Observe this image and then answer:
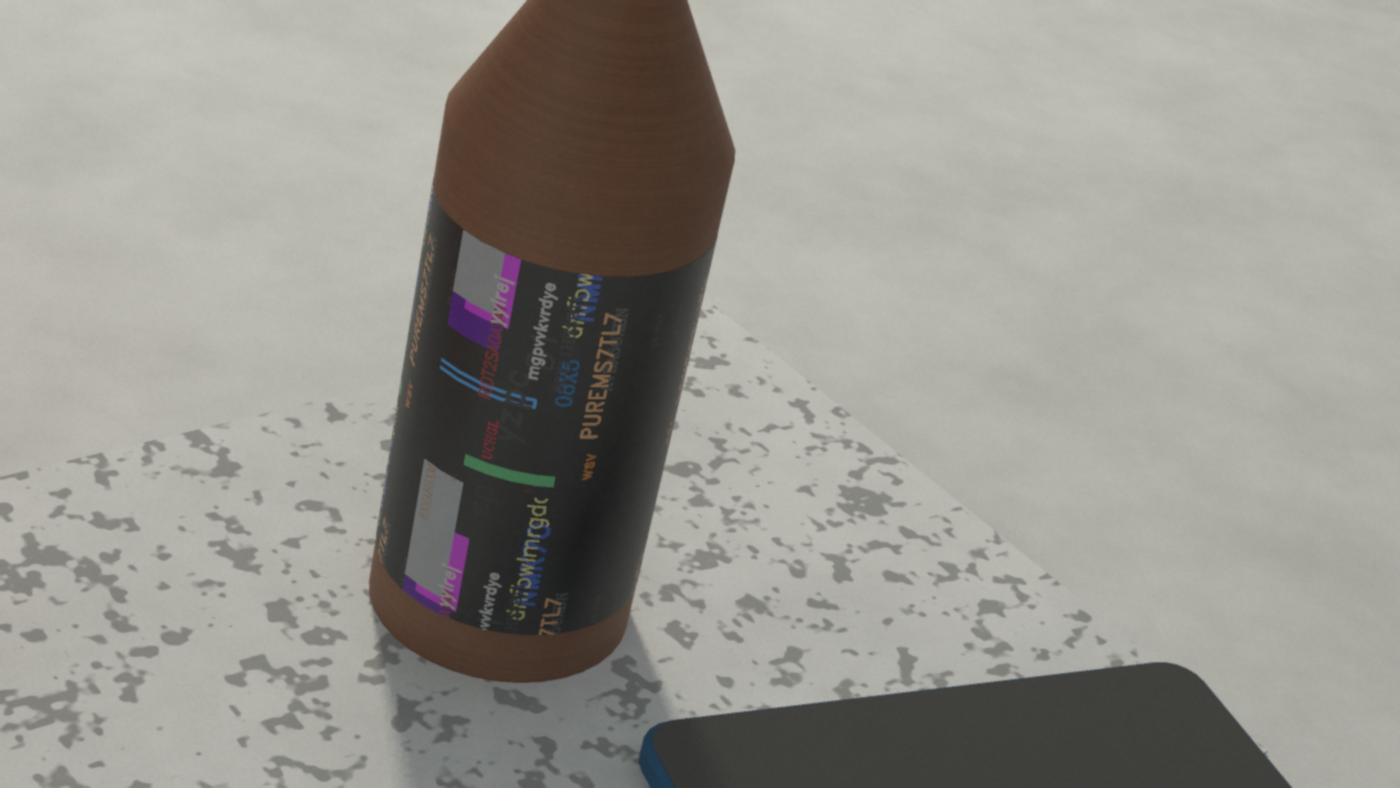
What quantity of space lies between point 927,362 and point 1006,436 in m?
0.04

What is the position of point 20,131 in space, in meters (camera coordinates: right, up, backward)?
(-0.215, 0.083, -0.786)

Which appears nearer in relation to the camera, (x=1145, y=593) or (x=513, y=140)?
(x=513, y=140)

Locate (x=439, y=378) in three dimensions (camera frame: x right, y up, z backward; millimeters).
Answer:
(-60, 4, -568)

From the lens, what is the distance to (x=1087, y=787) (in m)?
0.60

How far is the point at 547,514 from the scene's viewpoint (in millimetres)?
576

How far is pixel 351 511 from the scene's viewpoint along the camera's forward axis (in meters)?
0.65

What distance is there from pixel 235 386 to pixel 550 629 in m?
0.14

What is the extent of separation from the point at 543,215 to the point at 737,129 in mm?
363

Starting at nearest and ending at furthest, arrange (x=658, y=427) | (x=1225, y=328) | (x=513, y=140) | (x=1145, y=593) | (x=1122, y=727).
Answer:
(x=513, y=140)
(x=658, y=427)
(x=1122, y=727)
(x=1145, y=593)
(x=1225, y=328)

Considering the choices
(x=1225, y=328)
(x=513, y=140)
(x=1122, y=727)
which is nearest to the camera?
(x=513, y=140)

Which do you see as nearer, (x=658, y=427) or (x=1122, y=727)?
(x=658, y=427)

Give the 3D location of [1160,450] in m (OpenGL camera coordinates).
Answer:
(0.141, -0.017, -0.760)

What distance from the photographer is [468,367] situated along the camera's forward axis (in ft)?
1.84

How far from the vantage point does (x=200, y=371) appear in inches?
27.23

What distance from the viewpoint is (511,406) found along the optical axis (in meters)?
0.56

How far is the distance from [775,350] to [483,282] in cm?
22.7

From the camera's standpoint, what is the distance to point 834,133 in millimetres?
904

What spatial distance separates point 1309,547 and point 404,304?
0.28 metres

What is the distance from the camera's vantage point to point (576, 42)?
530 mm

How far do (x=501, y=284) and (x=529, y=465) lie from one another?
46 millimetres

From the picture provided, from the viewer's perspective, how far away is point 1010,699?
623mm

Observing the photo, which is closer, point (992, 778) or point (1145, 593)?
point (992, 778)
